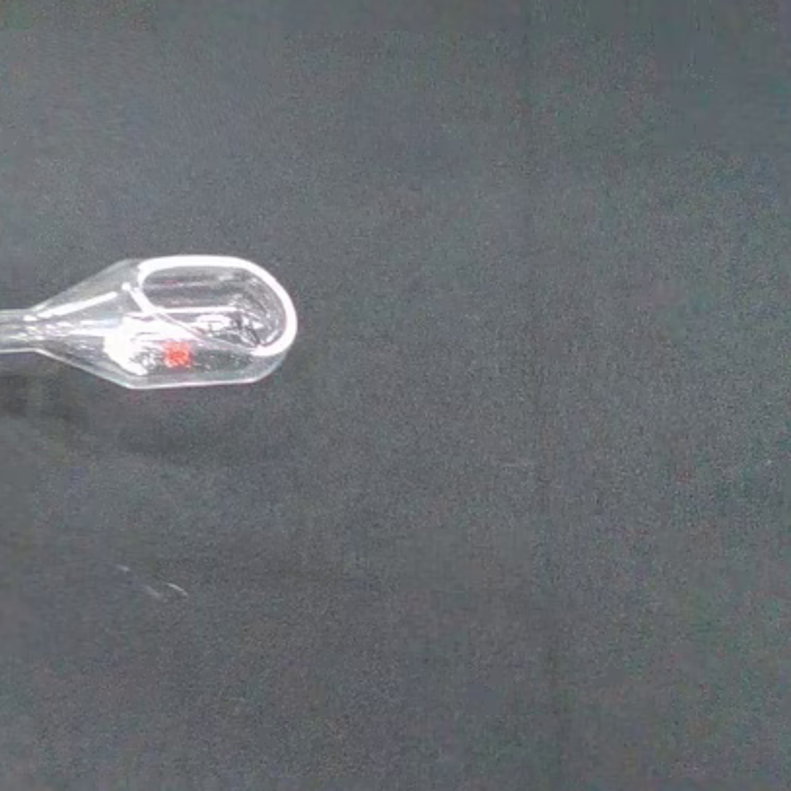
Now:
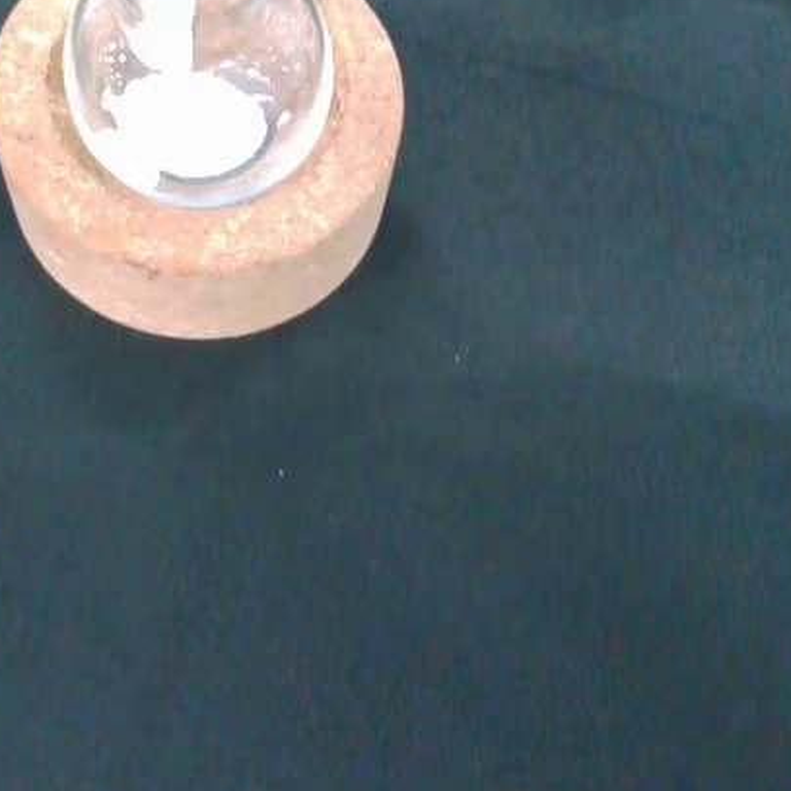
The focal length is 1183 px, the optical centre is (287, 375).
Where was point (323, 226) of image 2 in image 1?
out of view
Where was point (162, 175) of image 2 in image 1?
out of view
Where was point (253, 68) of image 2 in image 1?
out of view
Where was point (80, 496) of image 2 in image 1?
out of view
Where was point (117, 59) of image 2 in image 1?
out of view
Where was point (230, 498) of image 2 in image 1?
out of view
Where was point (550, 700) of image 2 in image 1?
out of view
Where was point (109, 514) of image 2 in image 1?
out of view
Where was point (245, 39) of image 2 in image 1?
out of view
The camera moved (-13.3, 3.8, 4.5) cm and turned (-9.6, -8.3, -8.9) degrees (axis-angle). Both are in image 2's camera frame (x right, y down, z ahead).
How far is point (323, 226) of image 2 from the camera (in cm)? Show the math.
Same point in image 1: out of view, so can't triangulate
Estimated depth ~ 21.7 cm
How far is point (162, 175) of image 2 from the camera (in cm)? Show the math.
Same point in image 1: out of view, so can't triangulate
Estimated depth ~ 21.3 cm
